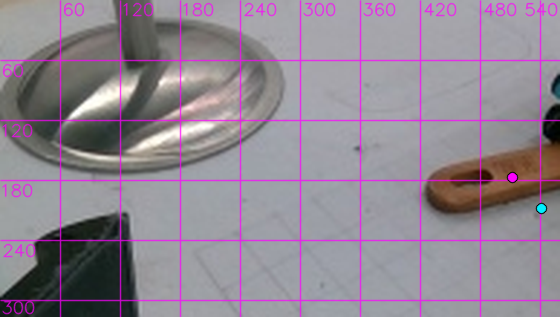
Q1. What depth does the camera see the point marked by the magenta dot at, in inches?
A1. About 10.9 inches.

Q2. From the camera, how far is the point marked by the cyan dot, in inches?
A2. About 10.8 inches.

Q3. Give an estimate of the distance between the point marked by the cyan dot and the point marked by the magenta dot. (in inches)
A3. About 0.8 inches.

